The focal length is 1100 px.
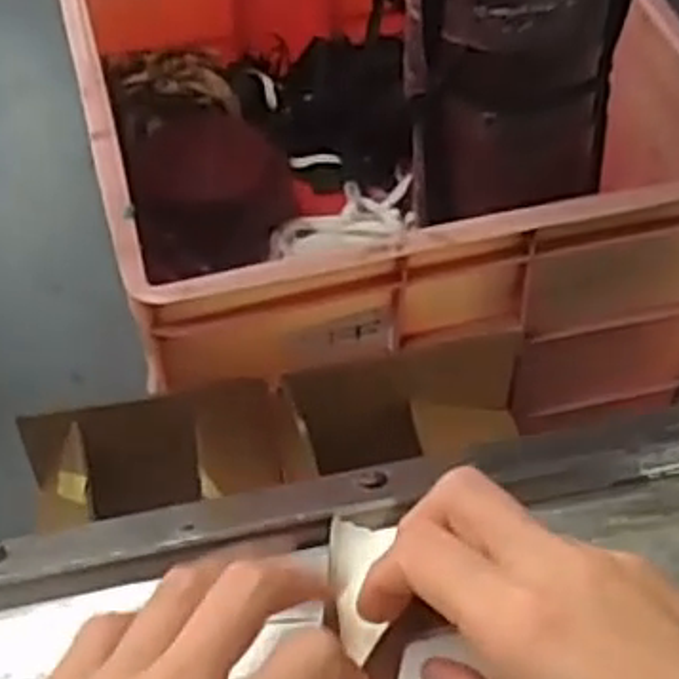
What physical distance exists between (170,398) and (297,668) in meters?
0.788

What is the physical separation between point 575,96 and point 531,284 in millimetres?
177

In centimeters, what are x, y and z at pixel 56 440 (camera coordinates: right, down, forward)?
(-27.5, 9.8, 106.0)

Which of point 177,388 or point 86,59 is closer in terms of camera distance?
point 177,388

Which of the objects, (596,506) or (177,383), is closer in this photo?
(596,506)

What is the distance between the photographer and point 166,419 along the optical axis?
106.5 cm

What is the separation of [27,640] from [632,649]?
208mm

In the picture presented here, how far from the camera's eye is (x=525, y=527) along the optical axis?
31.6cm

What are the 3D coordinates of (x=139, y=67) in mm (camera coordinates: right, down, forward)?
(-300, -401, 1726)

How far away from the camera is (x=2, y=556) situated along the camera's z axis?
1.300ft

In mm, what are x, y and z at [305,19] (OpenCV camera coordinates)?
(-53, -486, 1793)

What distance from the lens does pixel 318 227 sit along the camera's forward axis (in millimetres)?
1674

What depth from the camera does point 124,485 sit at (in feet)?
3.464

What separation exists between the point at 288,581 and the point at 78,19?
3.500 ft

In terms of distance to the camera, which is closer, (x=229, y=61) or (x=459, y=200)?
(x=459, y=200)

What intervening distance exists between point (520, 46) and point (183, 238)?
2.360 feet

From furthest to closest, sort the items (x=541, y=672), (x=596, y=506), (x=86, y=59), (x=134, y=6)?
(x=134, y=6) > (x=86, y=59) > (x=596, y=506) > (x=541, y=672)

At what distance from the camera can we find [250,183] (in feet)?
5.328

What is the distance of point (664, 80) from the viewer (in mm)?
1249

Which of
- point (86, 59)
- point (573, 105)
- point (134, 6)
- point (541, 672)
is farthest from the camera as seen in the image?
point (134, 6)

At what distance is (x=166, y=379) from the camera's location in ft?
3.466

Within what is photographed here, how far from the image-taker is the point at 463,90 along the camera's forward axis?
0.995 metres

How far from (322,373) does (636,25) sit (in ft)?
1.737
